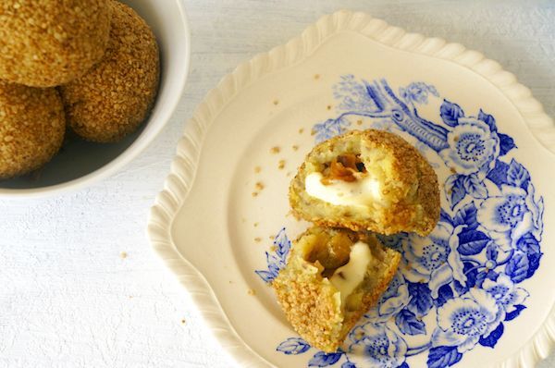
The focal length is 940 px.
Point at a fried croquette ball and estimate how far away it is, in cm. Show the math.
Position in the image: (367, 185)
Edges: (295, 177), (437, 192)
Apparent size = sqrt((437 - 295)**2 + (192 - 177)**2) = 143 px
Actual size ~ 6.0 cm
Distance from the camera = focal length * actual size / apparent size = 940 * 6.0 / 143 = 39.4 cm
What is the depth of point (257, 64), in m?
0.428
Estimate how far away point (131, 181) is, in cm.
43.3
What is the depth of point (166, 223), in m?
0.413
